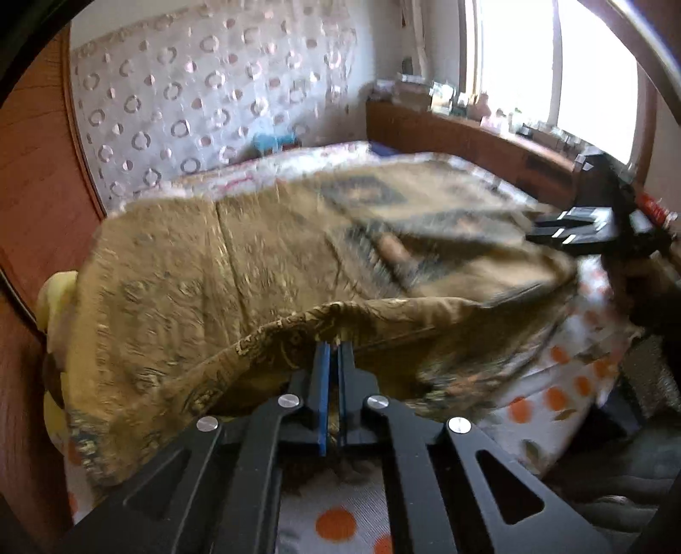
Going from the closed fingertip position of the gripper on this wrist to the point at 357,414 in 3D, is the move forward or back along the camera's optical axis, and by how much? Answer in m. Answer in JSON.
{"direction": "back", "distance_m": 0.054}

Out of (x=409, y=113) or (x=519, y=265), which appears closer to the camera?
(x=519, y=265)

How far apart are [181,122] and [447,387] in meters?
2.074

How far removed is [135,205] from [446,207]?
39.3 cm

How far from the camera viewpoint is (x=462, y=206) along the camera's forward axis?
30.3cm

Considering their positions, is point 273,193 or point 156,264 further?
point 273,193

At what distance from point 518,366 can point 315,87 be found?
2189mm

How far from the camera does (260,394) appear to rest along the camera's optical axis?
126 mm

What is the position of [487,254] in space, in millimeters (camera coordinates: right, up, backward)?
(154, 34, -232)

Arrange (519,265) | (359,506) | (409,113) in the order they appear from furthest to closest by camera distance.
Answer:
(409,113) → (519,265) → (359,506)

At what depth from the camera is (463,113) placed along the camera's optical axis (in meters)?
1.389

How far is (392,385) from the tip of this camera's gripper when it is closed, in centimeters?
4.2

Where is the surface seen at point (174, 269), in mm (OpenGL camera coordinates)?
(-134, 15, -192)

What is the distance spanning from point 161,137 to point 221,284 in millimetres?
1942

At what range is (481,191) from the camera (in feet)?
1.110

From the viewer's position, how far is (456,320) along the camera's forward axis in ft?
0.482

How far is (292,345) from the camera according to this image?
0.127 meters

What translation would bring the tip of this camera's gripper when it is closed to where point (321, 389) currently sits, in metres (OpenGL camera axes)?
(-0.004, 0.000, 0.044)

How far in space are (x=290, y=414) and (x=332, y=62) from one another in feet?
7.509

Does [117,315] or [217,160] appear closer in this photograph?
[117,315]

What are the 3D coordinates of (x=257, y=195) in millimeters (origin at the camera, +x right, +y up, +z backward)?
(-103, 125, -332)

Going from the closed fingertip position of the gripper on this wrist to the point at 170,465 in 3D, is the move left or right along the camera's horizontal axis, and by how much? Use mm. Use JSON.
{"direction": "left", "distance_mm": 43}

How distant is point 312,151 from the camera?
1.308m

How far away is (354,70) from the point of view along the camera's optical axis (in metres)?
1.619

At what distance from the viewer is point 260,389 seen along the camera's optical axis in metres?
0.125

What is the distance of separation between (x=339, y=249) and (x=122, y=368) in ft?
0.649

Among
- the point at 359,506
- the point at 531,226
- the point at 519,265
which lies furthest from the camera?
the point at 531,226
